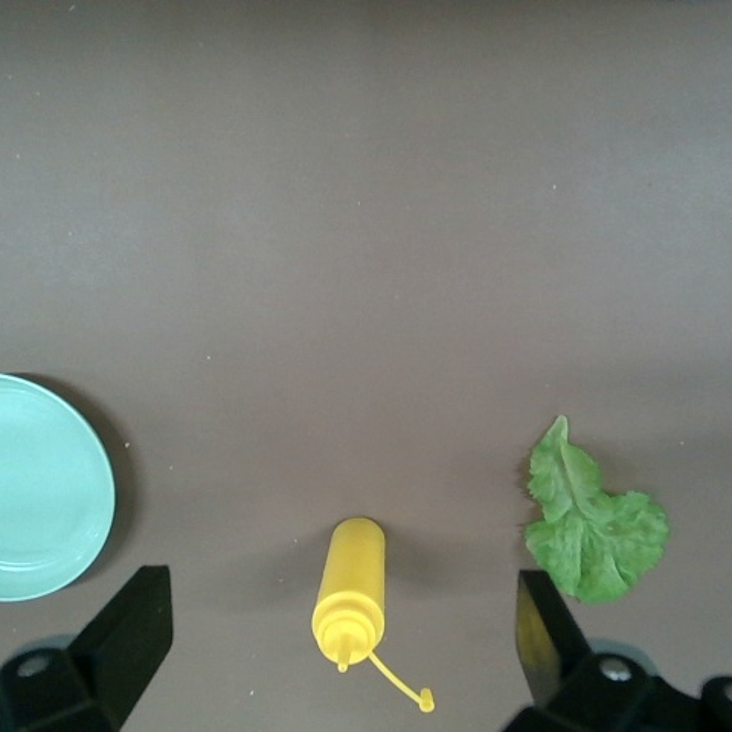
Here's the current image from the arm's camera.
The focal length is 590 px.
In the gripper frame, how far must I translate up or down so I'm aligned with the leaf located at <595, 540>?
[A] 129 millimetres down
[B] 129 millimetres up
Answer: A
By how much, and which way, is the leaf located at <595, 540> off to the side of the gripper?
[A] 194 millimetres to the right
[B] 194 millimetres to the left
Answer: A
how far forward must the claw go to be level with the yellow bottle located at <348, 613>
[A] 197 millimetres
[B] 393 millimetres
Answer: A
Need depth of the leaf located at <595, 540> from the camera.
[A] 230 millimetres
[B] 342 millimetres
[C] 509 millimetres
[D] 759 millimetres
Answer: C
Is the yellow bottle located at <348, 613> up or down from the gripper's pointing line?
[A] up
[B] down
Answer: B
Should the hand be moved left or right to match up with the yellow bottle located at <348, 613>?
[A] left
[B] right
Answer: A
